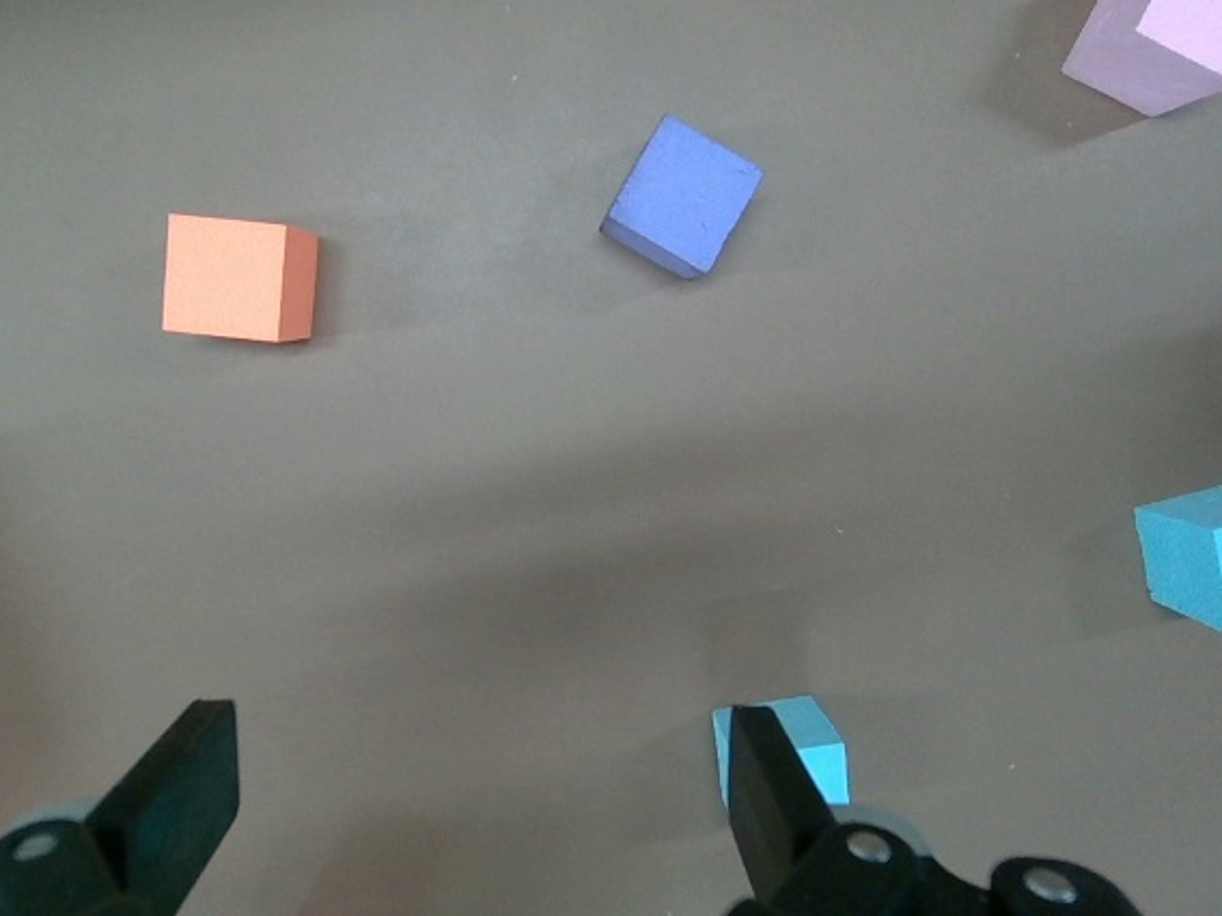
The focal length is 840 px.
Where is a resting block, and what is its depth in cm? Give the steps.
Position in the image: (684, 199)
Edge pixels: (633, 172), (732, 229)
Size in the image = √((732 − 633)² + (229 − 172)²) = 114 px
Actual size ≈ 5.7 cm
Distance = focal length × actual size ÷ size in the image = 840 × 5.7 ÷ 114 = 42.0 cm
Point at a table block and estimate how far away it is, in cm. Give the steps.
Position in the image: (1182, 529)
Edge pixels: (1178, 496), (1178, 613)
Size in the image = 613 − 496 = 117 px
Actual size ≈ 6.7 cm
Distance = focal length × actual size ÷ size in the image = 840 × 6.7 ÷ 117 = 48.1 cm
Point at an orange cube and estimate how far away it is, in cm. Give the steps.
Position in the image: (238, 274)
Edge pixels: (166, 272), (314, 286)
Size in the image = √((314 − 166)² + (286 − 272)²) = 149 px
Actual size ≈ 7.6 cm
Distance = focal length × actual size ÷ size in the image = 840 × 7.6 ÷ 149 = 42.8 cm
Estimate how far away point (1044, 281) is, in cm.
48.2
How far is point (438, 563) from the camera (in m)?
0.498
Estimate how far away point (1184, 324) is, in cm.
48.5
